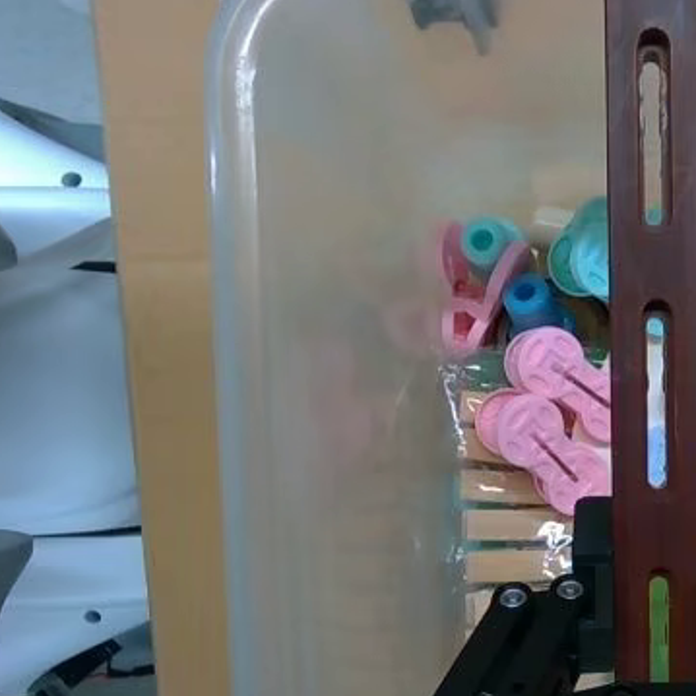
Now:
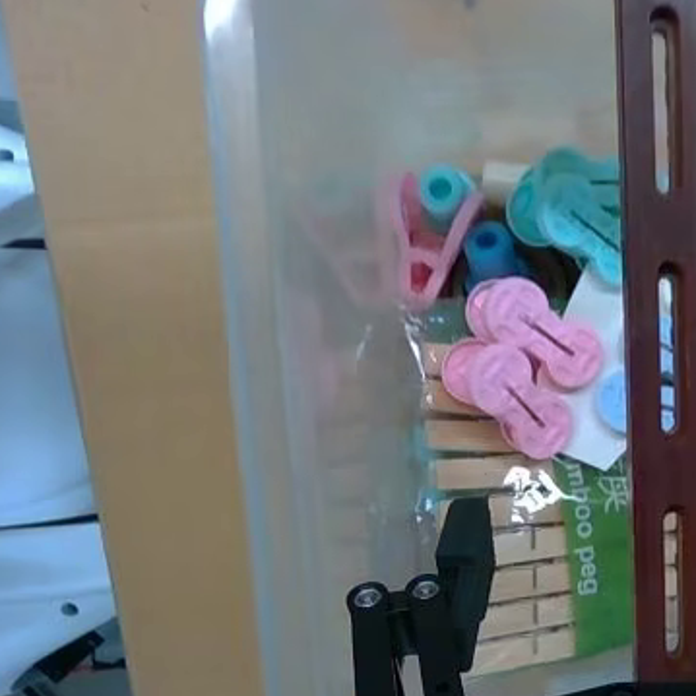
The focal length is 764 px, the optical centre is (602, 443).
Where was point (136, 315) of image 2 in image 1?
[196, 344]
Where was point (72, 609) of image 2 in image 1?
[95, 617]
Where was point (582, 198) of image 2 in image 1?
hidden
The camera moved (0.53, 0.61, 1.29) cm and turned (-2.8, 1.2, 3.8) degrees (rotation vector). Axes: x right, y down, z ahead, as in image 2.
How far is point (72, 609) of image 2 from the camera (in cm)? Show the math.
Match in image 1: (95, 617)
Lens distortion: too large to triangulate
Estimated depth ≈ 55.0 cm
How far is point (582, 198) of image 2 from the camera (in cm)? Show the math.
Match in image 1: hidden, so can't triangulate
Estimated depth ≈ 28.0 cm
